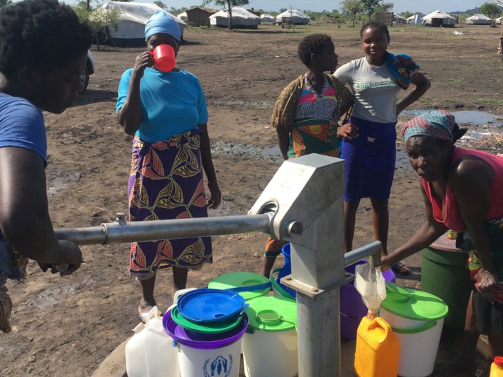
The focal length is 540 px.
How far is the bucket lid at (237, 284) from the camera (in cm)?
283.8
